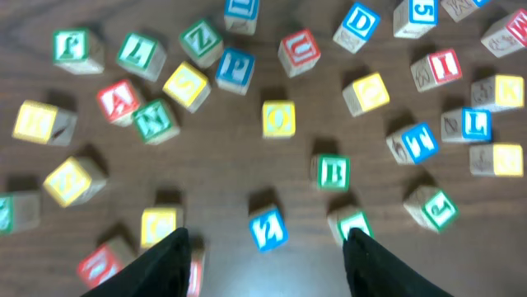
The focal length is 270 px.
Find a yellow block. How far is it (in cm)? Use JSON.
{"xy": [37, 114], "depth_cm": 23.3}
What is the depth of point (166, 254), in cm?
7.8
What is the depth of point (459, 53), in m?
0.300
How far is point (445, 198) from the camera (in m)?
0.256
